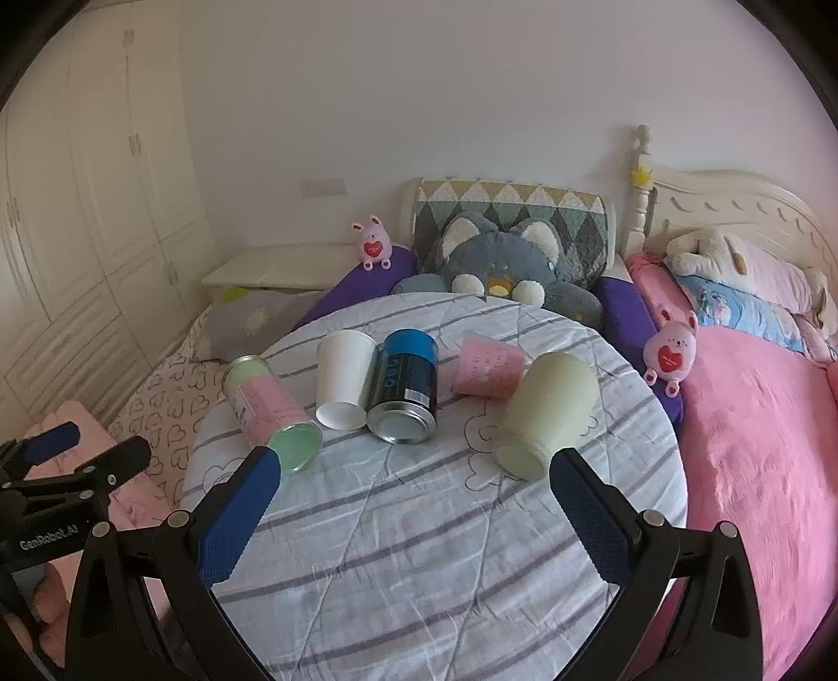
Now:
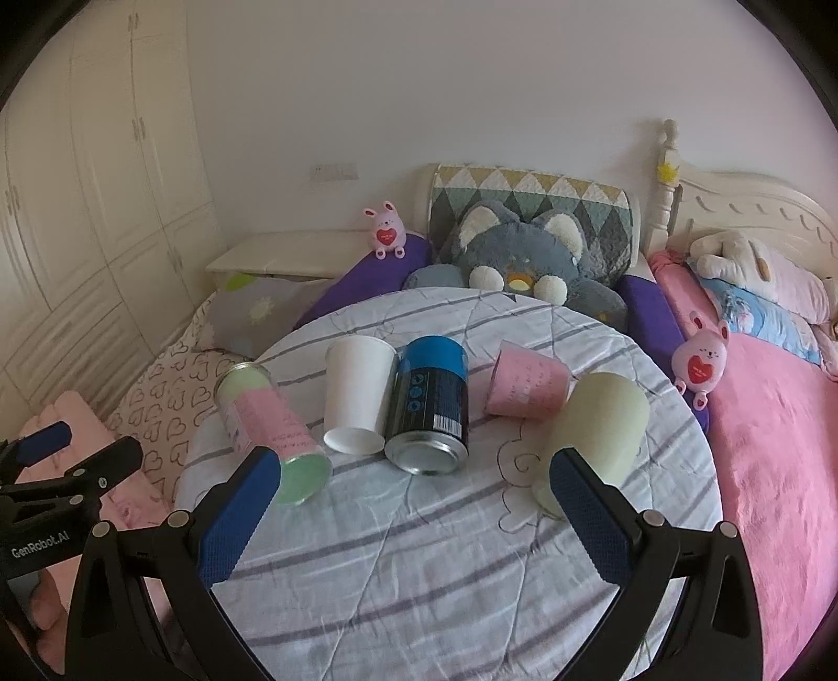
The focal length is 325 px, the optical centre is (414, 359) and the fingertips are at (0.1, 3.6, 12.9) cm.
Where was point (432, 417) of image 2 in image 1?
[404, 390]
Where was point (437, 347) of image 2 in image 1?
[410, 337]
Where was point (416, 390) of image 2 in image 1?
[391, 370]
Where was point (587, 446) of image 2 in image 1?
[537, 414]
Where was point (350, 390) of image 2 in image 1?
[337, 373]
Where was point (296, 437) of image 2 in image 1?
[292, 410]
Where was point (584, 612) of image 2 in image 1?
[546, 561]
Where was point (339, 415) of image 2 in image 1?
[328, 393]
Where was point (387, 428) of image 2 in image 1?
[369, 403]
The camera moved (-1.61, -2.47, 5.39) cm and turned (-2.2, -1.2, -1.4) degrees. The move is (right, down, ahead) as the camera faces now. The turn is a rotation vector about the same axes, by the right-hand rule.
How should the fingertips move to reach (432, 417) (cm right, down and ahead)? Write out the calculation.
In image 1: (404, 390)
Lens distortion: small
With the camera's turn undone = (404, 390) rotated by (2.2, 1.2, 1.4) degrees = (410, 377)
Shift in y = 377 - 417 = -40 px
Pixels from centre = 377 - 359 = 18 px
Depth = (focal length * move down - pixels from centre * move ahead) / shift = (325 * (-2.47) - 18 * 5.39) / (-40) = (-802.75 - 97.02) / (-40) = -899.77 / (-40) = 22.5 cm
Right of the camera = (x - centre x) * depth / focal length = (432 - 414) * 22.5 / 325 = 1.2 cm
Down from the camera = (y - centre y) * depth / focal length = (417 - 359) * 22.5 / 325 = 4.0 cm
Offset = (right, down, depth) - fingertips = (1.2, 4.0, 22.5) - (0.1, 3.6, 12.9) = (1.1, 0.4, 9.6) cm
Would the fingertips close on that exact spot? no
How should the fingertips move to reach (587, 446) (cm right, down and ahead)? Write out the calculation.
In image 1: (537, 414)
Lens distortion: too large to triangulate
Estimated depth ~ 19.3 cm
Right of the camera ~ 11.9 cm
Down from the camera ~ 5.9 cm
Offset = (right, down, depth) - fingertips = (11.9, 5.9, 19.3) - (0.1, 3.6, 12.9) = (11.8, 2.3, 6.4) cm
Would the fingertips close on that exact spot? no
